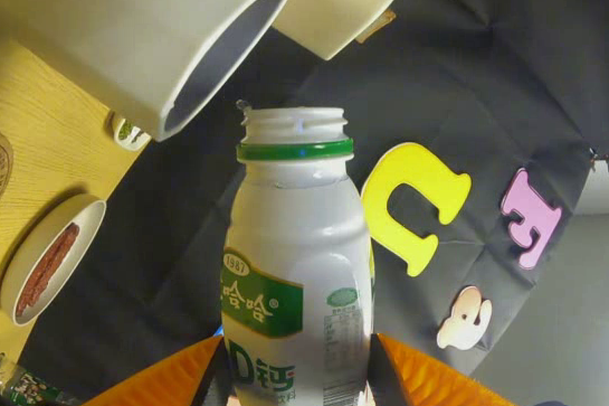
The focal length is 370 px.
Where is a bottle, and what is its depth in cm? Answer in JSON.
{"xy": [296, 282], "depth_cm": 10.2}
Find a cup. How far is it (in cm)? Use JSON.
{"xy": [129, 8], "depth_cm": 7.9}
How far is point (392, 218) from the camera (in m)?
0.95
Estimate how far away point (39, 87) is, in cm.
19.2
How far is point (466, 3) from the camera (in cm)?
94.1
